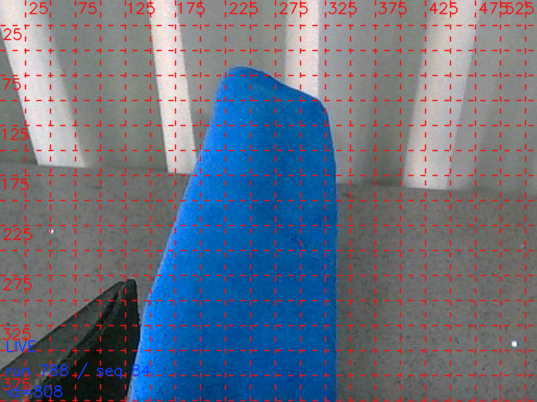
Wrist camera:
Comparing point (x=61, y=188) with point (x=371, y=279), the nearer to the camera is point (x=371, y=279).
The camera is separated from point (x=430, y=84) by 60.3 centimeters.
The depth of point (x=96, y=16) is 63.1 centimeters.
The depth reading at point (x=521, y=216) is 62.4 centimeters.
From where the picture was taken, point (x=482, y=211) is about 63.1 centimeters away.
